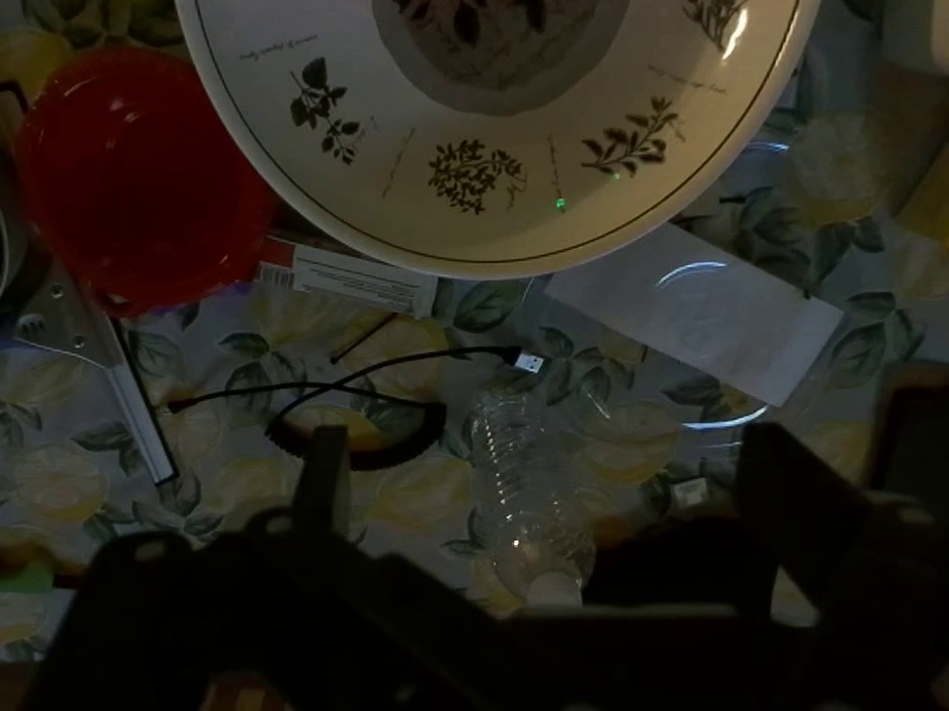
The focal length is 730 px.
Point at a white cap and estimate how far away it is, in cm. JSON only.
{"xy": [554, 591], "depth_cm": 37.3}
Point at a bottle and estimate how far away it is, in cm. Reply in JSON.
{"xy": [532, 514], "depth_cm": 40.9}
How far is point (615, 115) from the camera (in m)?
0.441
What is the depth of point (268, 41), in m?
0.413
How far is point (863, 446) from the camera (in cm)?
55.2
